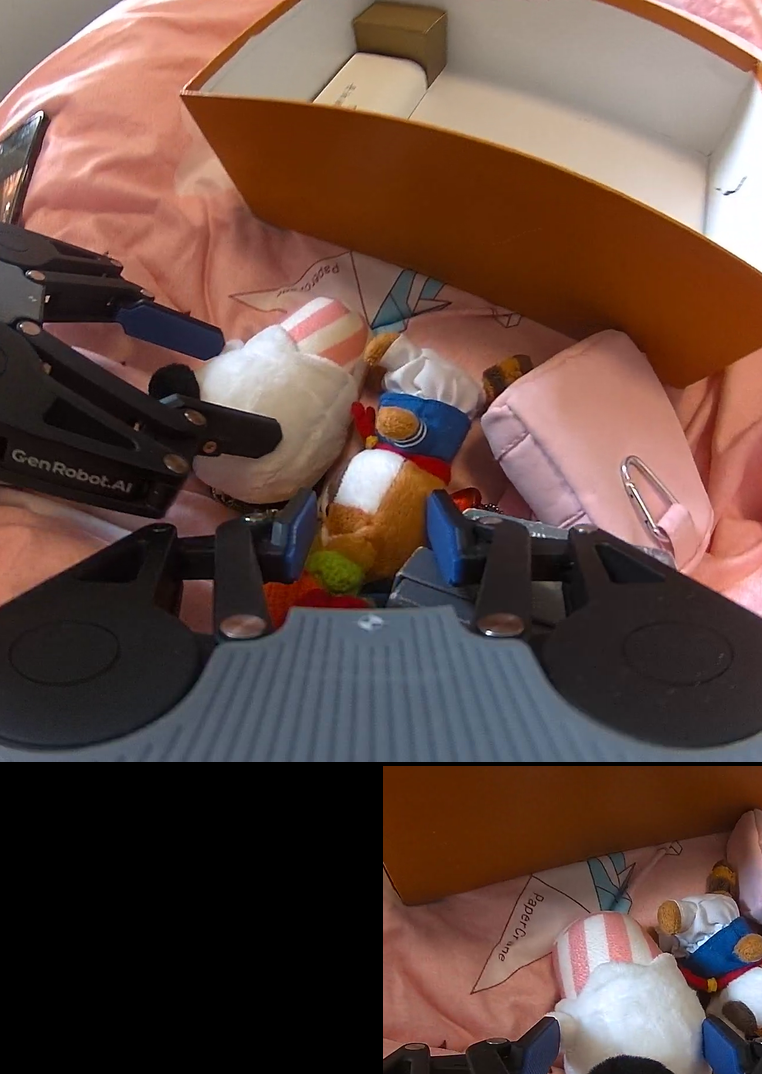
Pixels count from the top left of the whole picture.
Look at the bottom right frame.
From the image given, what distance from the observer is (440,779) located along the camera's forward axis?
0.118 meters

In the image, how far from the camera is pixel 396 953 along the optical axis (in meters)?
0.174

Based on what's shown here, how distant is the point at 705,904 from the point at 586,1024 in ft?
0.320

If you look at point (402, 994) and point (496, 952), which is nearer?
point (402, 994)

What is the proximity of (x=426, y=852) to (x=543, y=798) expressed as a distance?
0.056m

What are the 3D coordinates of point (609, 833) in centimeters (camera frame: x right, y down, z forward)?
(2.0, -4.8, 20.4)

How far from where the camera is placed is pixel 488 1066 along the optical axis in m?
0.088

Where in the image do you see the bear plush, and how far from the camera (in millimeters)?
(759, 996), 163 millimeters

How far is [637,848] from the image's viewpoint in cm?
23.9

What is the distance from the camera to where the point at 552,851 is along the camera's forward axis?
0.200m

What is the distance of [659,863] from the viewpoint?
241 mm

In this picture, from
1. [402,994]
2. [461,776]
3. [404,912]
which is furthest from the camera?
[404,912]

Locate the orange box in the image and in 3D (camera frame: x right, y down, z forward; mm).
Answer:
(549, 812), at (-11, -48, 163)

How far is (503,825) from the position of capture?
16.0 centimetres

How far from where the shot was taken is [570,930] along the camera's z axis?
7.46 inches

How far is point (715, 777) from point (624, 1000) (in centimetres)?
12.5

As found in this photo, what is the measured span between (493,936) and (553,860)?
2.16 inches

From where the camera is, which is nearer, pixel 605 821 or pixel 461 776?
pixel 461 776

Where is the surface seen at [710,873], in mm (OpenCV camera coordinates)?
(88, -31, 228)
